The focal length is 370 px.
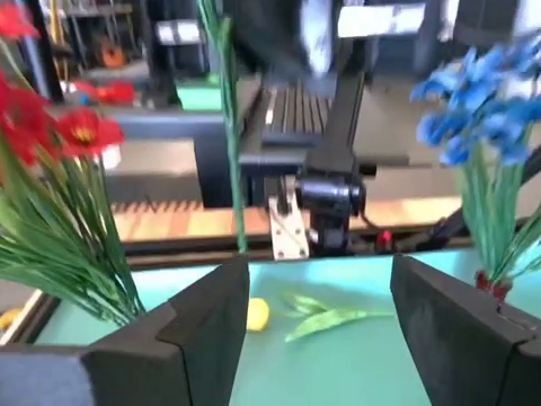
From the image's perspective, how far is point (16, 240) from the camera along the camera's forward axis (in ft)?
0.538

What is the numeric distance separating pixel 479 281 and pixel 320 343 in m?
0.179

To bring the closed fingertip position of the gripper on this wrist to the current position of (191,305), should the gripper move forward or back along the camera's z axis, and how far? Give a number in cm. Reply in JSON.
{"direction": "back", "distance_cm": 3.6}

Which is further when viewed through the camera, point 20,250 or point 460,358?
point 20,250

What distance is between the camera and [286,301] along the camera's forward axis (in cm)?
44.9

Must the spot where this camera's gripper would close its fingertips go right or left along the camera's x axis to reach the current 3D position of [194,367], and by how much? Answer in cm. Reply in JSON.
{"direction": "left", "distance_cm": 2.9}

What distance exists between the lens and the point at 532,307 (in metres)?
0.428

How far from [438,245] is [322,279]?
178 millimetres

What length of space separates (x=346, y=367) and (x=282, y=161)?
423 millimetres

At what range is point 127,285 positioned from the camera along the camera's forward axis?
235 millimetres

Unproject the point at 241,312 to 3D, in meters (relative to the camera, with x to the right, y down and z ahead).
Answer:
(-0.007, 0.029, 0.095)

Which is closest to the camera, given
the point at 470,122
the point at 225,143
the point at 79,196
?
the point at 79,196

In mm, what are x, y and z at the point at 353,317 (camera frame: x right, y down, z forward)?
(98, 135, 426)

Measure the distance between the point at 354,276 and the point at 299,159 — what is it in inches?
11.98

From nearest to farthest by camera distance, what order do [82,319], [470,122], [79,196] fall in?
[79,196] → [470,122] → [82,319]

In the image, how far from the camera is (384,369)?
14.45 inches

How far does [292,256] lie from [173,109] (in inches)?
15.66

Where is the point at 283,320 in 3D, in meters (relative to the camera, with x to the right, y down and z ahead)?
(0.016, 0.138, 0.427)

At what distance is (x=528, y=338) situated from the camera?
0.057m

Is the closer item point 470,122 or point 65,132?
point 65,132

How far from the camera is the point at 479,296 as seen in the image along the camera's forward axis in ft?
0.246

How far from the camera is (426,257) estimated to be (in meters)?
0.470

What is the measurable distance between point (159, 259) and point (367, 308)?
29.4cm

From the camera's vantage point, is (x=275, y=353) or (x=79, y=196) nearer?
(x=79, y=196)

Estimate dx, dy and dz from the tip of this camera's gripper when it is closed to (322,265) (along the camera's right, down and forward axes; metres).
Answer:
(0.053, 0.062, 0.365)

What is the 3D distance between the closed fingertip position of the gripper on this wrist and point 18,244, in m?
0.140

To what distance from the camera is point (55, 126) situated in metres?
0.180
